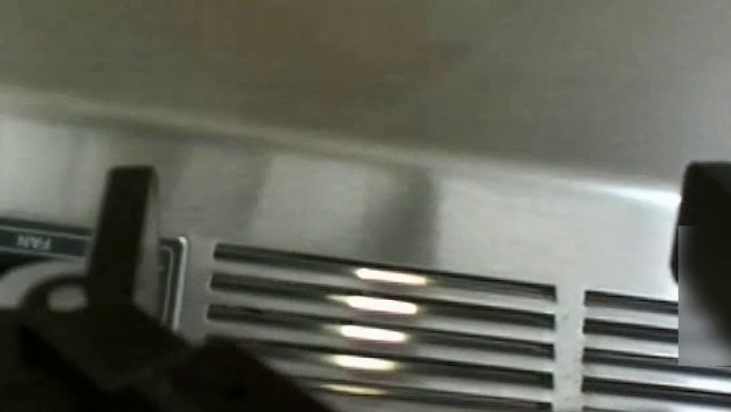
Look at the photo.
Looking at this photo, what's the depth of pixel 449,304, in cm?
23.0 cm
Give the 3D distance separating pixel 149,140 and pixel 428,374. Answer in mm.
82 mm
